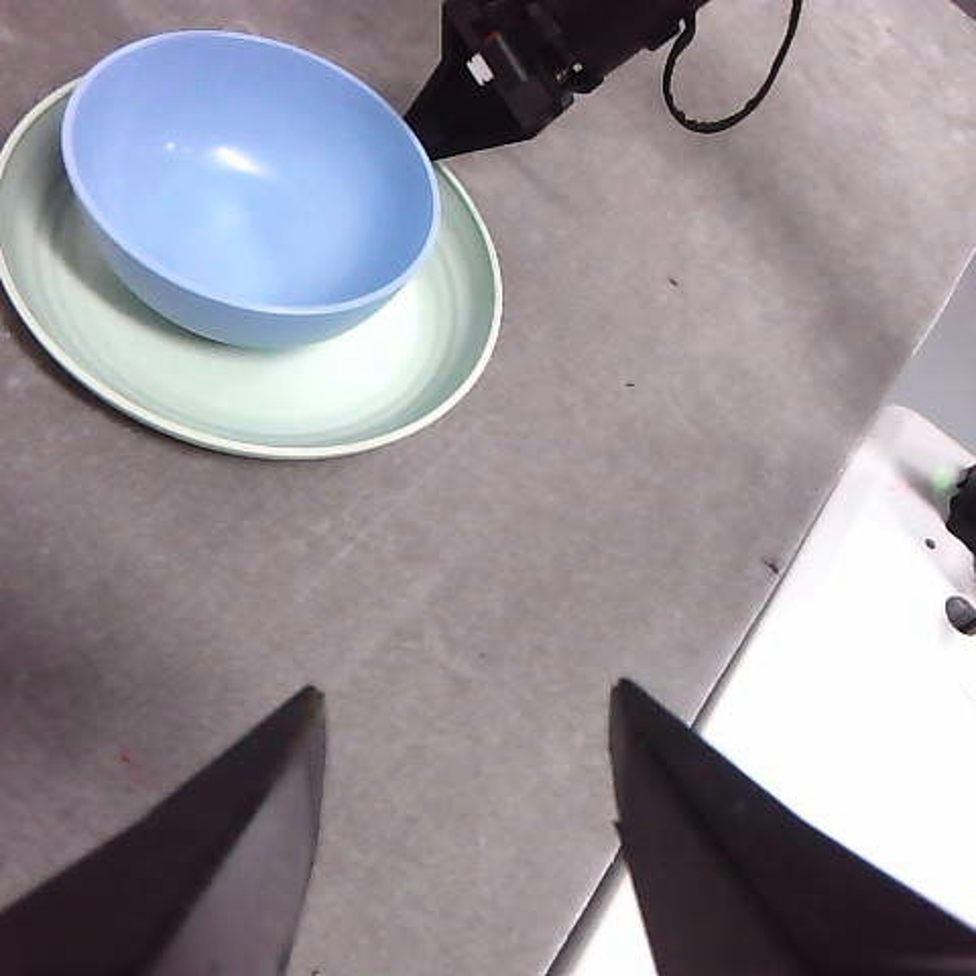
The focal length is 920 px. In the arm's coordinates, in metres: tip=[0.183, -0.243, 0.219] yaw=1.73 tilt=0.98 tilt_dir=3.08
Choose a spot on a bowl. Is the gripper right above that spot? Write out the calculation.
Bowl: pixel (242, 171)
Where the gripper would land: (277, 932)
Gap right in the image ≈ -0.053 m
Gap up in the image ≈ 0.294 m
Image right, in the arm's axes = (cos(yaw), sin(yaw)) = (cos(1.73), sin(1.73)) = (-0.159, 0.987)
Image up, in the arm's axes = (-sin(yaw), cos(yaw)) = (-0.987, -0.159)
Move = gap right · image right + gap up · image up = -0.053 · (-0.159, 0.987) + 0.294 · (-0.987, -0.159) = (-0.282, -0.099) m
Target = tip + move = (0.183, -0.243) + (-0.282, -0.099) = (-0.099, -0.342) m
Length of the move = √((-0.282)² + (-0.099)²) = 0.299 m
Lined up (within 0.02 m)? 0.299 ≥ 0.02, so no
